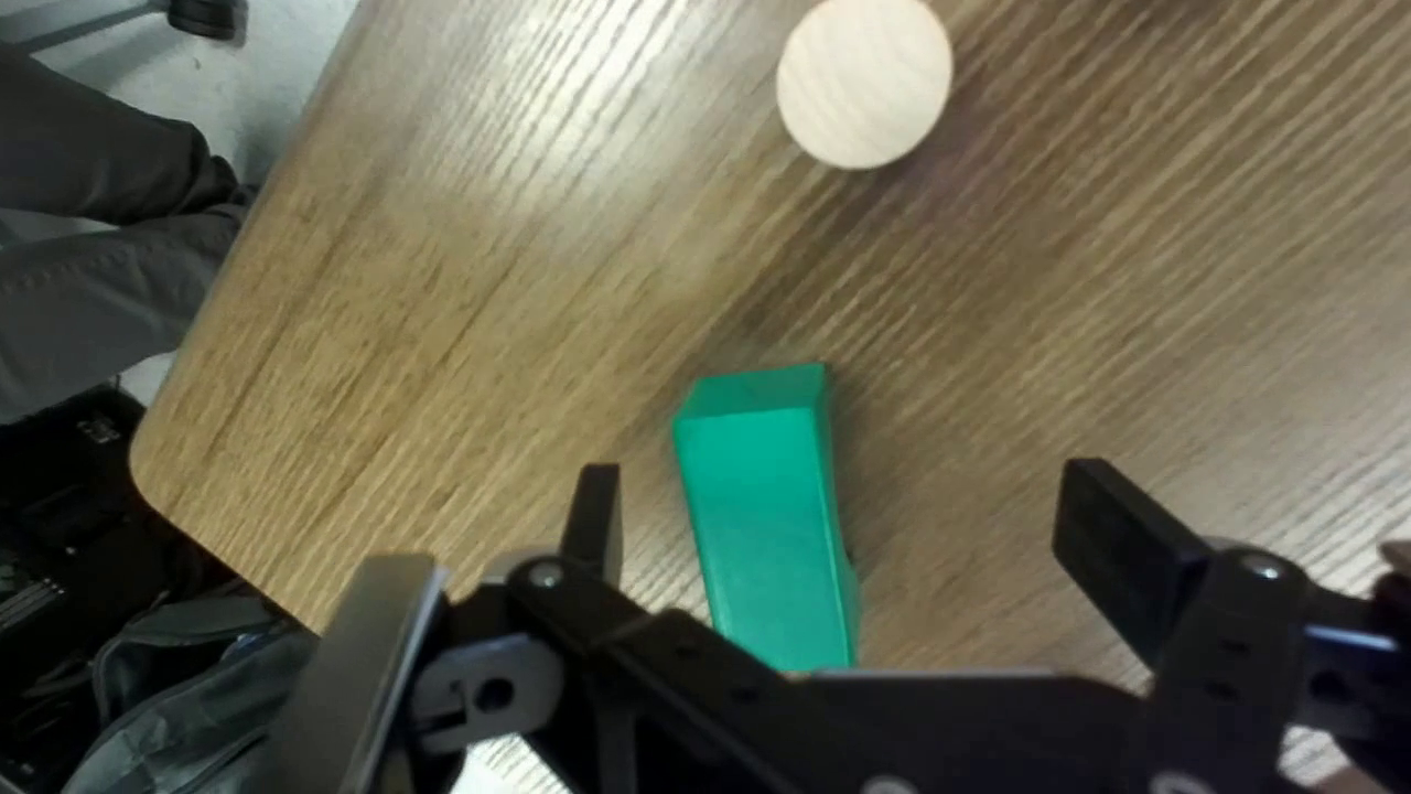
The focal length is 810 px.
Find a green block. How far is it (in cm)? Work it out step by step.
Pixel: (752, 420)
Endpoints: (695, 534), (837, 513)
Span in pixels = √((837 - 695)² + (534 - 513)²) = 144 px
Physical span ≈ 2.8 cm
Distance = focal length · physical span / span in pixels = 810 · 2.8 / 144 = 15.8 cm
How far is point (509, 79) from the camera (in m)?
0.171
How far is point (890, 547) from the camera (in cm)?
19.1
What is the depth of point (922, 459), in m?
0.182
